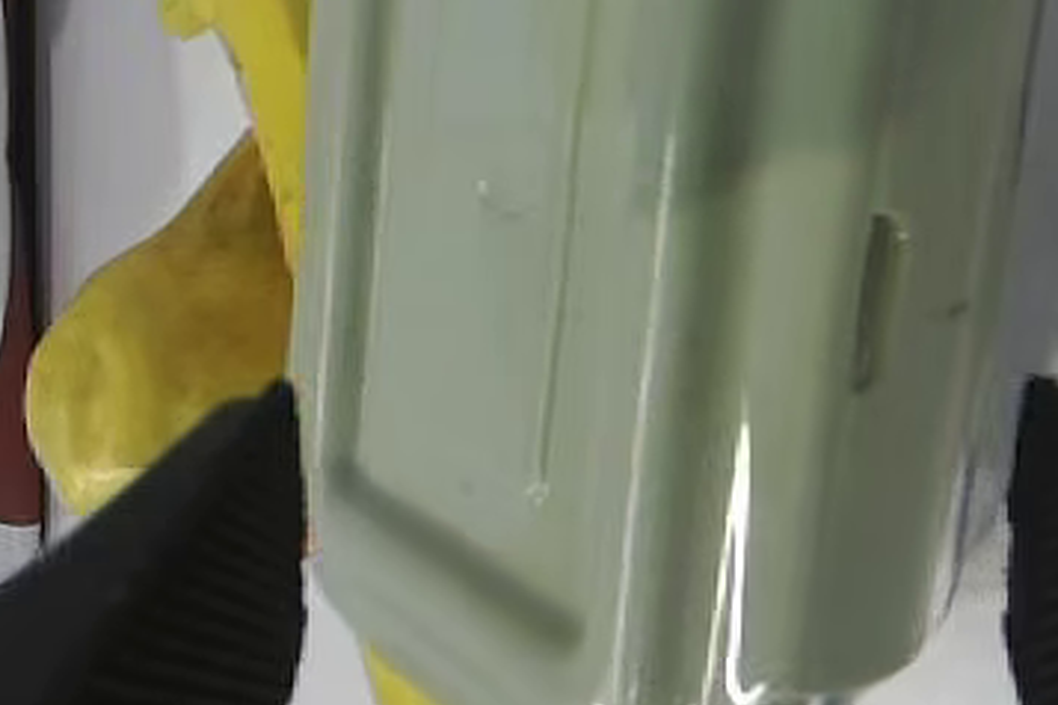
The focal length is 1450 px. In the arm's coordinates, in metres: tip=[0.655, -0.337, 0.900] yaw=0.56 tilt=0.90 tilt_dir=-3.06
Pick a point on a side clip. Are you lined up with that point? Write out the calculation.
Side clip: at (890, 297)
Where the gripper would land, going straight down: (894, 420)
Offset right in the picture ~ -0.001 m
Offset up in the picture ~ 0.012 m
Picture right, in the arm's axes = (cos(yaw), sin(yaw)) = (cos(0.56), sin(0.56)) = (0.847, 0.531)
Picture up, in the arm's axes = (-sin(yaw), cos(yaw)) = (-0.531, 0.847)
Move = offset right * picture right + offset up * picture up = -0.001 * (0.847, 0.531) + 0.012 * (-0.531, 0.847) = (-0.007, 0.010) m
Target = tip + move = (0.655, -0.337) + (-0.007, 0.010) = (0.648, -0.327) m
Distance to move = sqrt((-0.007)**2 + 0.010**2) = 0.012 m
Lined up (within 0.02 m)? 0.012 < 0.02, so yes
